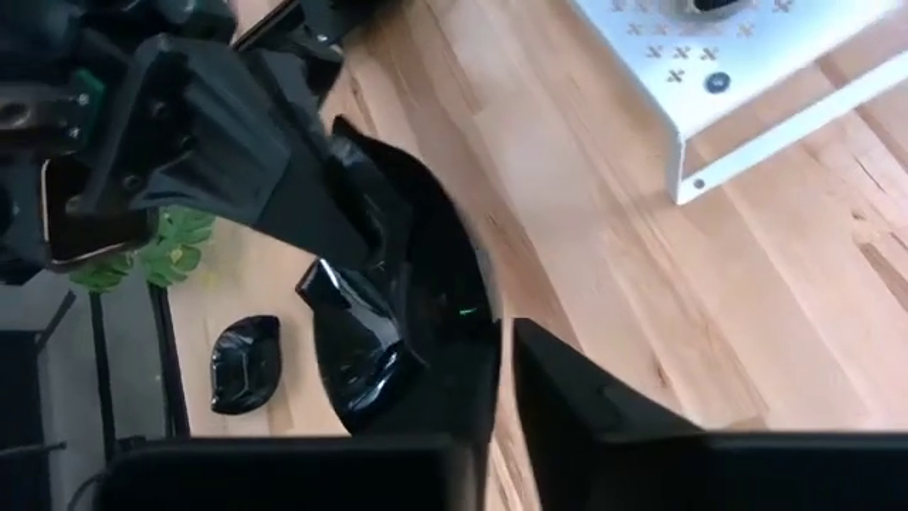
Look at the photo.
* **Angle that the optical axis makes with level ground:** 63 deg
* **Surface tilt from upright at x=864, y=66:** 90 deg
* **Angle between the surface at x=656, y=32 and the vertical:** 89 deg
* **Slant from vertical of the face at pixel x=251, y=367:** 81 deg
